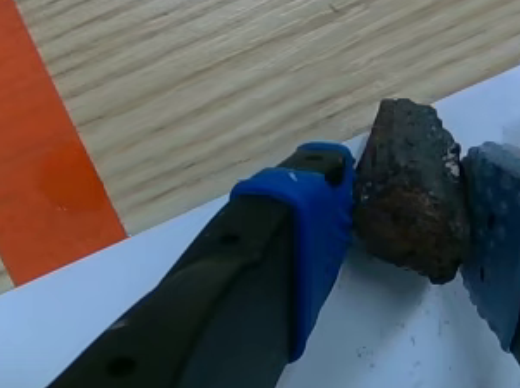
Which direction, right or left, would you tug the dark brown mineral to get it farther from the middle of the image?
right
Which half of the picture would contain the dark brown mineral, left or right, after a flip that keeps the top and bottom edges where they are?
left
